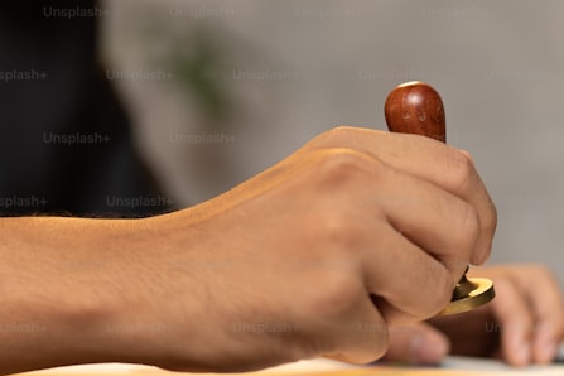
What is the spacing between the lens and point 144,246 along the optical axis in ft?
1.80

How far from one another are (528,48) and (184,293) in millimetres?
2484

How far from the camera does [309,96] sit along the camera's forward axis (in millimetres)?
3035

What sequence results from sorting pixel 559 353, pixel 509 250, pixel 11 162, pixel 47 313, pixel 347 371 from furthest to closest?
1. pixel 509 250
2. pixel 11 162
3. pixel 559 353
4. pixel 347 371
5. pixel 47 313

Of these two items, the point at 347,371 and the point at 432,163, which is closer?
the point at 432,163

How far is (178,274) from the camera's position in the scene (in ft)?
1.75

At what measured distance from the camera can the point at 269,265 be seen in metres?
0.53

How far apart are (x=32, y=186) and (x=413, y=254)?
3.53 feet

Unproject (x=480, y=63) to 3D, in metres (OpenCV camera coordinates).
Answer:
(0.54, -0.34, 2.89)

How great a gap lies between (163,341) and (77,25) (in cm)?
120

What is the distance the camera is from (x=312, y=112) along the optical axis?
3039 millimetres

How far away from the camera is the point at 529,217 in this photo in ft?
9.38

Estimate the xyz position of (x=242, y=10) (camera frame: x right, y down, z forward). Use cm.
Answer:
(-11, -51, 307)

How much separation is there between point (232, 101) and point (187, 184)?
270mm

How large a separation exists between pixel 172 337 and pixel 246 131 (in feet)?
8.36

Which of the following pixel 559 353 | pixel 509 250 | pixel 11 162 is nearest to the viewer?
pixel 559 353

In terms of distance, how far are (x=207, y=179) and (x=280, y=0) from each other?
553 millimetres

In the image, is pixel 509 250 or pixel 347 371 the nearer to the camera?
pixel 347 371

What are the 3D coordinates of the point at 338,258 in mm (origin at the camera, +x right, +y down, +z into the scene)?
(28, 34, 525)

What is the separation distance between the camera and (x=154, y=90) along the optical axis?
10.2 feet

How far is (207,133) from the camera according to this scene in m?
3.09

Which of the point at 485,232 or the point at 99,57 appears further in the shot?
the point at 99,57

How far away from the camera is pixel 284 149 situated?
308cm
